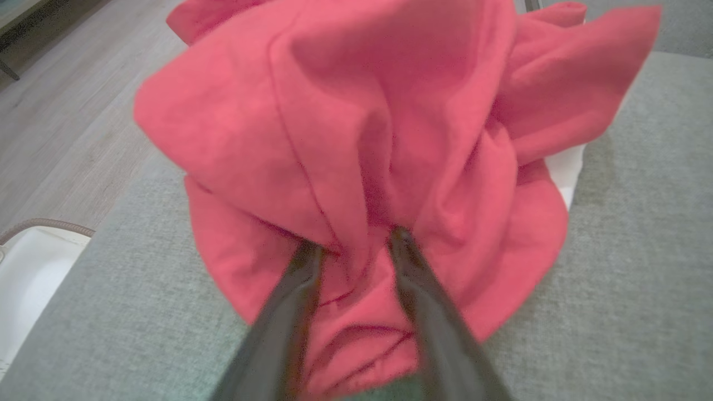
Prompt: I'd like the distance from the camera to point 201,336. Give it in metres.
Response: 0.111

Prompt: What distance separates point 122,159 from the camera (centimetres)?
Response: 68.9

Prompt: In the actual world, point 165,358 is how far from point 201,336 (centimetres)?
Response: 1.7

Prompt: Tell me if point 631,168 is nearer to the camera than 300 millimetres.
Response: yes

